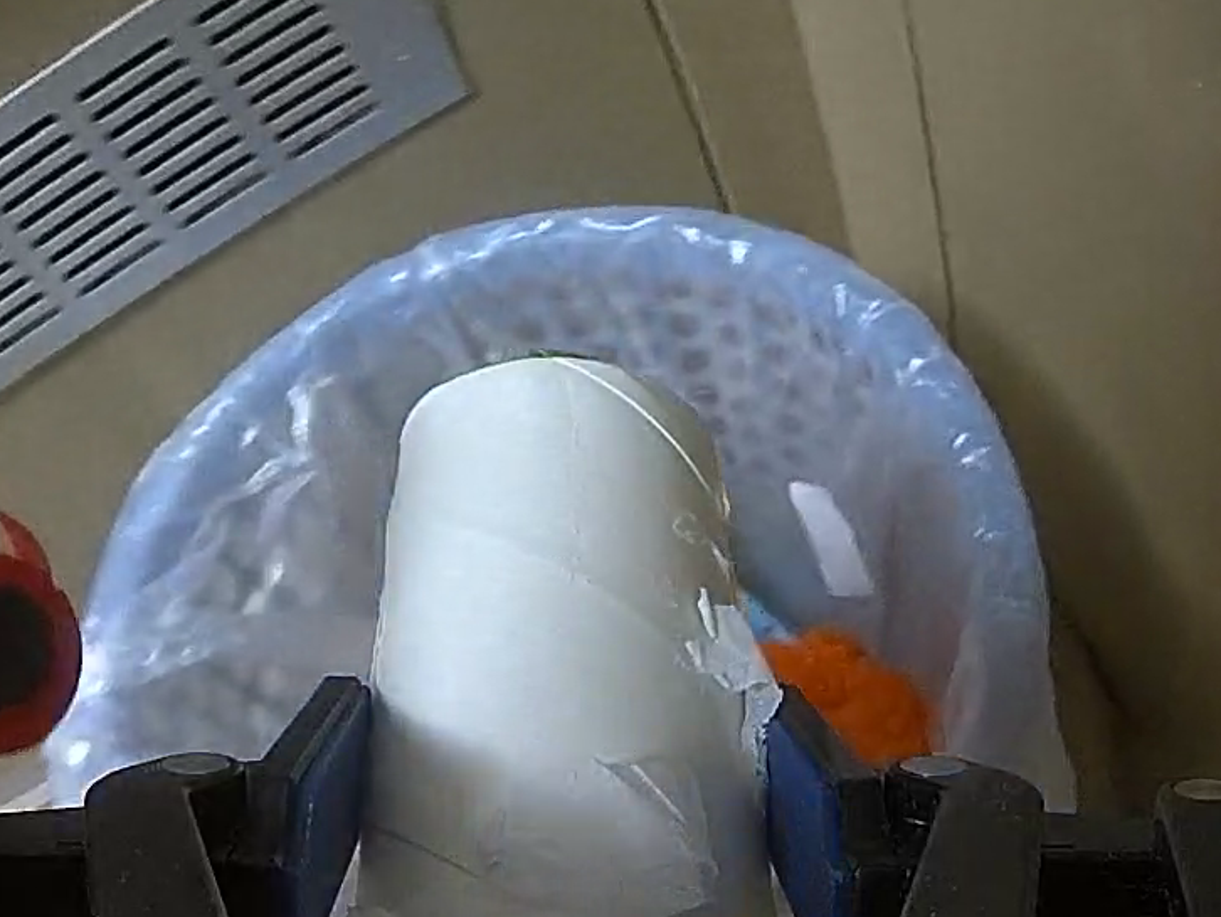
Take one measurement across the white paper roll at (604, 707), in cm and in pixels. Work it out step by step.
Real size ≈ 3.8 cm
Edges: (382, 707), (747, 707)
Apparent size = 747 - 382 = 365 px
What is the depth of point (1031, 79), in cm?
25.0
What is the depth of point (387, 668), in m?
0.132
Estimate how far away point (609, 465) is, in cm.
14.8
